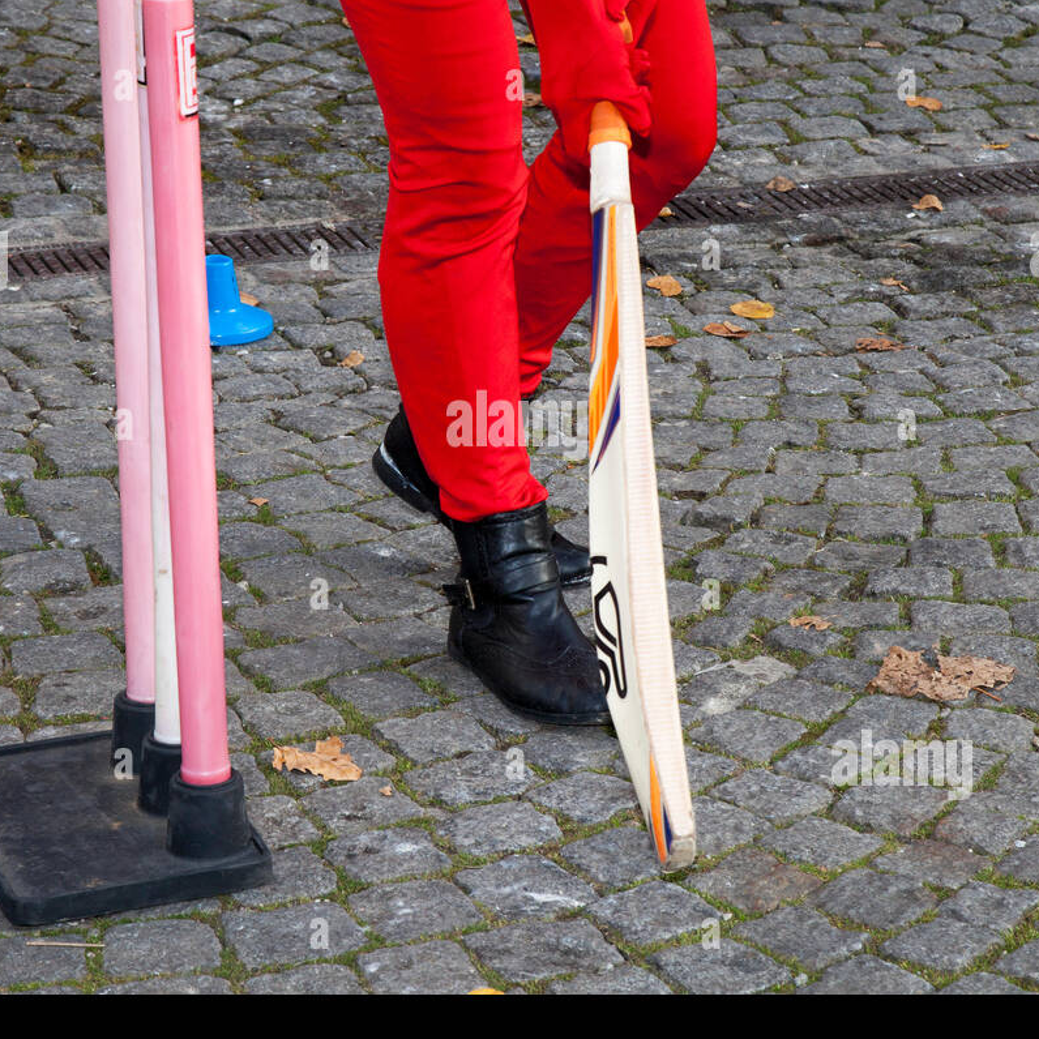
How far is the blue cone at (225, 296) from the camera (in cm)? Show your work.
Opposite edges: (228, 255), (228, 346)
Physical span ≈ 23.2 cm
Apparent span = 346 - 255 = 91 px
Focal length ≈ 1990 px
Distance = focal length * physical span / apparent span = 1990 * 23.2 / 91 = 507.3 cm
